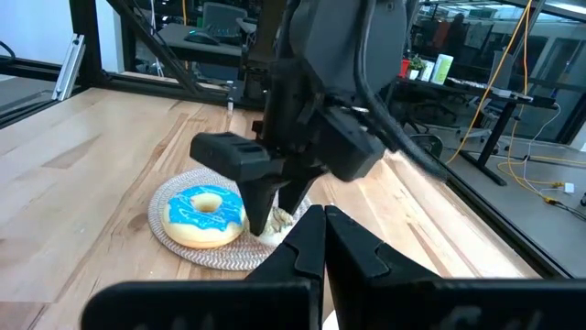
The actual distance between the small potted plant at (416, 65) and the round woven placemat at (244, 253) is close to 2344 millimeters.
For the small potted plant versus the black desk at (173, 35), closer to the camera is the black desk.
